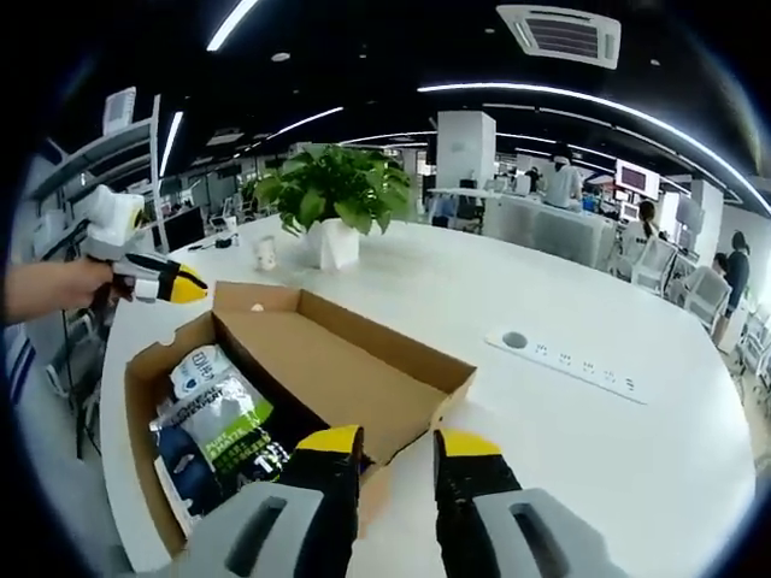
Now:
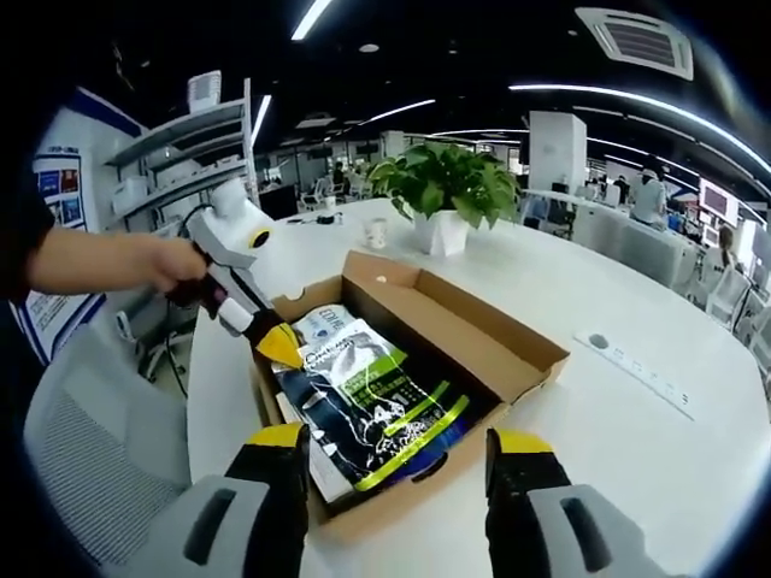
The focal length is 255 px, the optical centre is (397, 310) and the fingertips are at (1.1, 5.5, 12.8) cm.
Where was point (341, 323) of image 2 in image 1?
[210, 369]
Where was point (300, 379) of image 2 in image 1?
[171, 440]
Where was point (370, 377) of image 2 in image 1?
[234, 436]
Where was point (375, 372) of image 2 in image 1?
[239, 430]
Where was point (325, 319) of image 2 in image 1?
[196, 365]
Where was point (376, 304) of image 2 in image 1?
[240, 344]
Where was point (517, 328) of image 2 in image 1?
[411, 347]
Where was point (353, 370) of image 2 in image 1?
[218, 427]
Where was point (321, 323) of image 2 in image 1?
[191, 370]
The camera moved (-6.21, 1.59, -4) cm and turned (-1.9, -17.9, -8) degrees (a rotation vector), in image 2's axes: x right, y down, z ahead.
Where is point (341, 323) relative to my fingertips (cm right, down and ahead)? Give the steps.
Same point in image 1: (210, 369)
Lens distortion: too large to triangulate
Depth by eye ≈ 30.7 cm
Right of the camera = (x − centre x) × depth / focal length = (341 − 397) × 30.7 / 255 = -6.7 cm
Down from the camera = (y − centre y) × depth / focal length = (323 − 310) × 30.7 / 255 = 1.6 cm
Offset = (right, down, depth) − fingertips = (-6.7, 1.6, 30.7) − (1.1, 5.5, 12.8) = (-7.8, -3.9, 17.9) cm
Is that point where the fingertips would close? no
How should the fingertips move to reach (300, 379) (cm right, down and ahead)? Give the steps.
Same point in image 1: (171, 440)
Lens distortion: too large to triangulate
Depth by eye ≈ 22.1 cm
Right of the camera ≈ -9.1 cm
Down from the camera ≈ 6.5 cm
Offset = (right, down, depth) − fingertips = (-9.1, 6.5, 22.1) − (1.1, 5.5, 12.8) = (-10.2, 1.0, 9.3) cm
Is that point where the fingertips would close? no
